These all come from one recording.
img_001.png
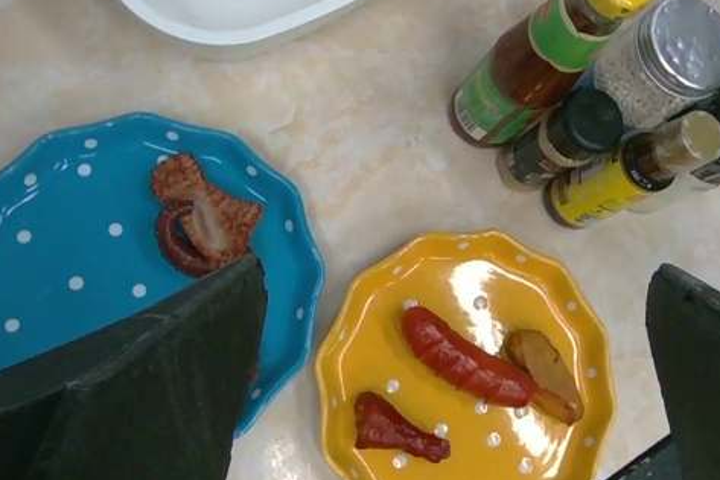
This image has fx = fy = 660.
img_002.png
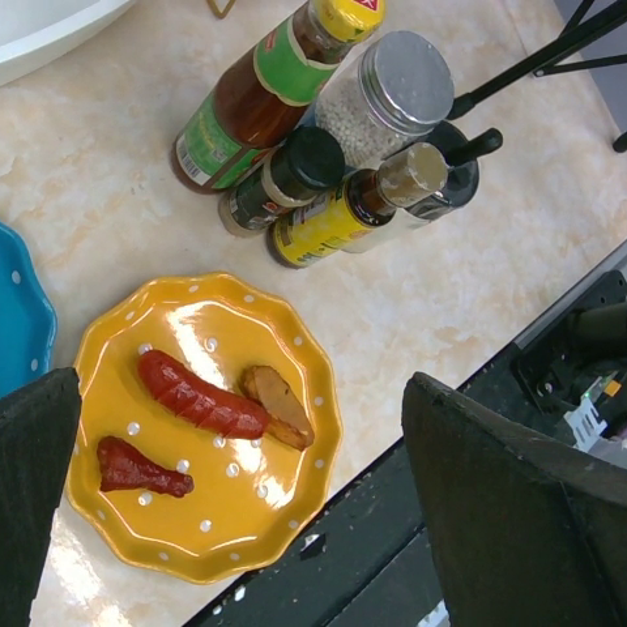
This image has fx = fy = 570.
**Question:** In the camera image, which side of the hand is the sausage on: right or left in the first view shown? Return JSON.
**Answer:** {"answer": "right"}

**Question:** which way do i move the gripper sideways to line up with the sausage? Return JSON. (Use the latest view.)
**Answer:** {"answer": "left"}

